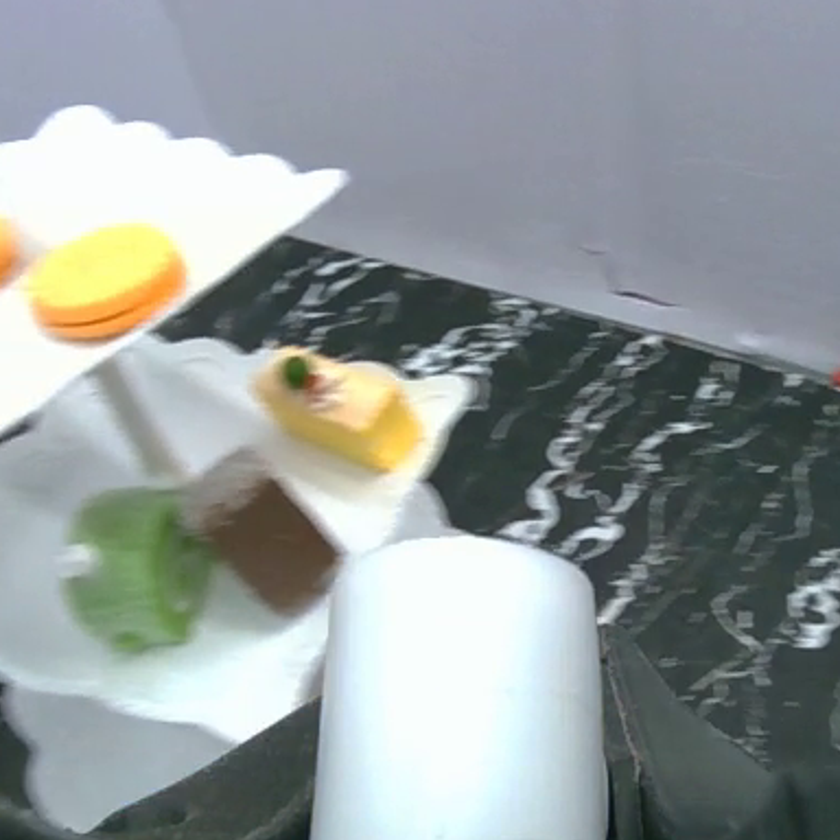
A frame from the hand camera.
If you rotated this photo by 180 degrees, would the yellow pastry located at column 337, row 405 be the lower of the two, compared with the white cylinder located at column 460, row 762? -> yes
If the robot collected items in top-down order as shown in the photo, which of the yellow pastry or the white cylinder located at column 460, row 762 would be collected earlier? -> the yellow pastry
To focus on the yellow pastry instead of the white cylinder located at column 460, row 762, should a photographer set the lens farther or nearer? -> farther
